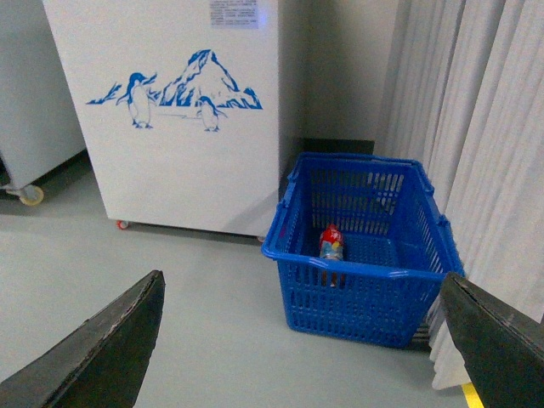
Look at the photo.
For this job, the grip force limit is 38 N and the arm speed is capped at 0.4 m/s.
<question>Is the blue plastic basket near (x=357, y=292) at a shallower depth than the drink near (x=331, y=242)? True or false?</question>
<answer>true</answer>
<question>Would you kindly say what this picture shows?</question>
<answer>A robot or hand-held gripper's view of a blue plastic basket with a small red and white item inside, on a grey floor near a white cabinet decorated with penguins.</answer>
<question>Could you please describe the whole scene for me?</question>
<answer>A blue crate with a red-topped item in it sits on a plain grey floor, with a white curtain to its right. To its left is a large white panel or cabinet on wheels, decorated with a blue drawing of penguins and mountains. Two dark gripper fingers show at the lower edges of the view.</answer>
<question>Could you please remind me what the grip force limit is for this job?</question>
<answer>The grip force limit is 38 N.</answer>
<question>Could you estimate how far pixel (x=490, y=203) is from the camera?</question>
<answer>48.9 cm</answer>
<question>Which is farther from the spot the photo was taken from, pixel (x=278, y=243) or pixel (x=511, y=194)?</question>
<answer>pixel (x=278, y=243)</answer>
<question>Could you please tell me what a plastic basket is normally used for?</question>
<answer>Holding and carrying items</answer>
